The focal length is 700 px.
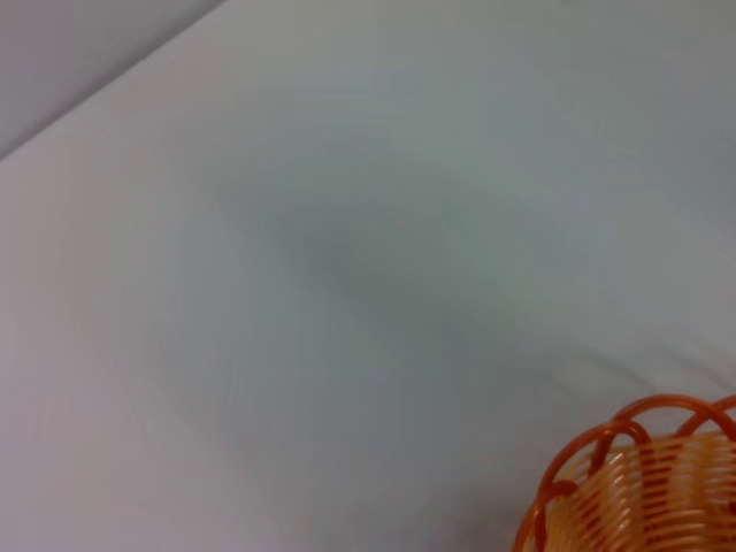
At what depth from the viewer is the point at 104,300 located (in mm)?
261

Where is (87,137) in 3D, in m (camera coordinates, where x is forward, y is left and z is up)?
(0.305, 0.117, 0.061)

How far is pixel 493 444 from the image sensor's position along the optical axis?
0.232 m

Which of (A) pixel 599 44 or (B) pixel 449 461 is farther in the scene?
(A) pixel 599 44

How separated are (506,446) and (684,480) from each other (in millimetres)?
55

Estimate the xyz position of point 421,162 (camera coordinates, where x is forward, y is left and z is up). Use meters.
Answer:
(0.299, -0.026, 0.050)

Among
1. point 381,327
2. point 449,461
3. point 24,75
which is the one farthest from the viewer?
point 24,75

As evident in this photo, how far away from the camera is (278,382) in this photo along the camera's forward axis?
0.798 ft

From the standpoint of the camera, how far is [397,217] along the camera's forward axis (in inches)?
11.12

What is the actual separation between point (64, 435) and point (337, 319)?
0.099 meters

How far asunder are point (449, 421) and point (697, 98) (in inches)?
7.80

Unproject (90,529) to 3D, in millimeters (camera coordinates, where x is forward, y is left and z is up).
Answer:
(216, 82, -77)

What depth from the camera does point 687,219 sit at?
284 mm

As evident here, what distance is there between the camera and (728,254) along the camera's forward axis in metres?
0.274

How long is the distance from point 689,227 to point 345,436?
162 mm

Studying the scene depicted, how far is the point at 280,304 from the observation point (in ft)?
0.854

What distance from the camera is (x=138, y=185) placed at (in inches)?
11.44

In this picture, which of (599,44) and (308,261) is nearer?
(308,261)

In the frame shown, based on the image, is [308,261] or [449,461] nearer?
[449,461]

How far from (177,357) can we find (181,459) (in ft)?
0.122

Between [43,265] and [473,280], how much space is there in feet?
0.537

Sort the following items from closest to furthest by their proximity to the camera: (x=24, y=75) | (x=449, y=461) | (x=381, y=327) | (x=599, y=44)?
(x=449, y=461), (x=381, y=327), (x=24, y=75), (x=599, y=44)

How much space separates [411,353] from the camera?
9.82 inches
